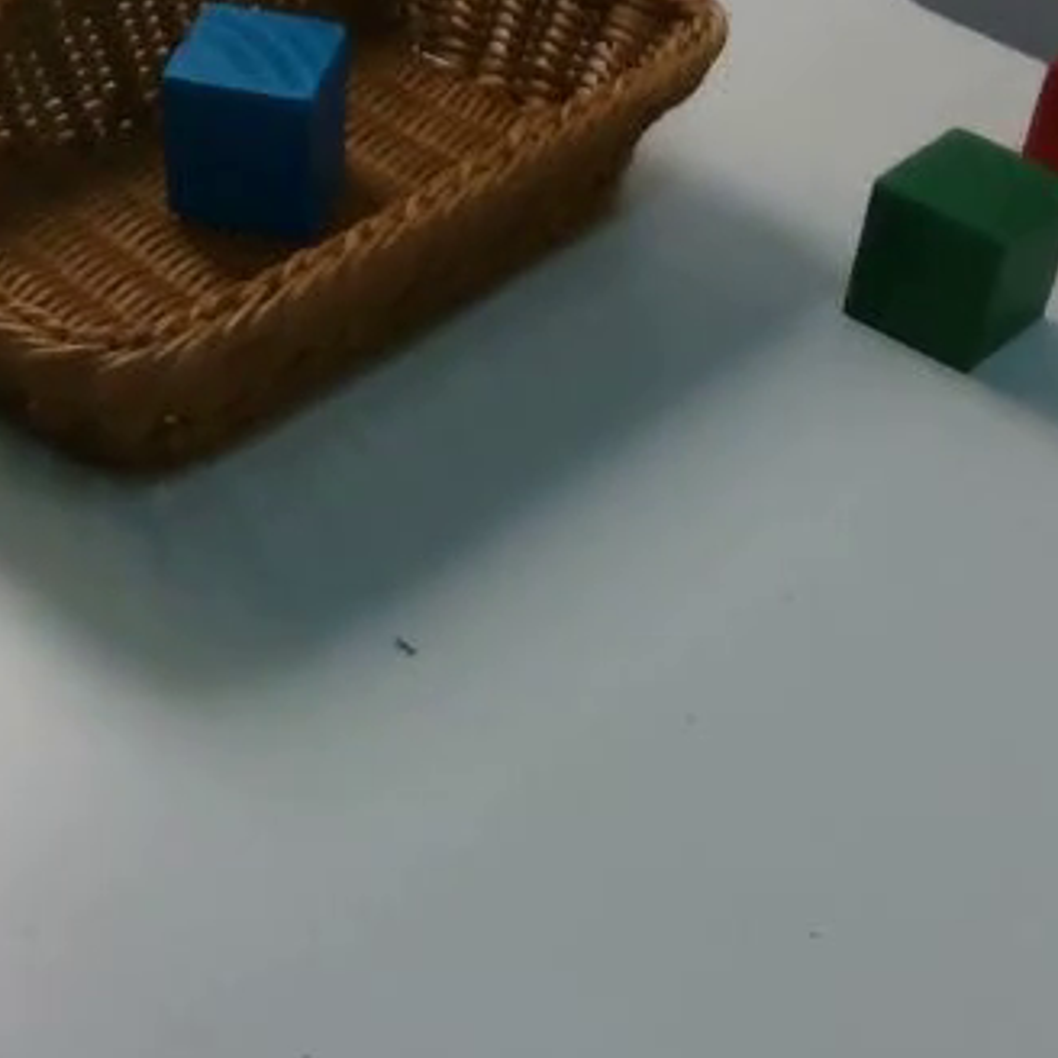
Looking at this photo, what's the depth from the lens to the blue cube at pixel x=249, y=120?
63.6cm.
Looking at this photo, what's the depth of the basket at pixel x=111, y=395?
54.2cm.
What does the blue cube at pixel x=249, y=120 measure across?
6.0cm.
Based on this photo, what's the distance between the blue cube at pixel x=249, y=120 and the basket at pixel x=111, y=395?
14.5cm.
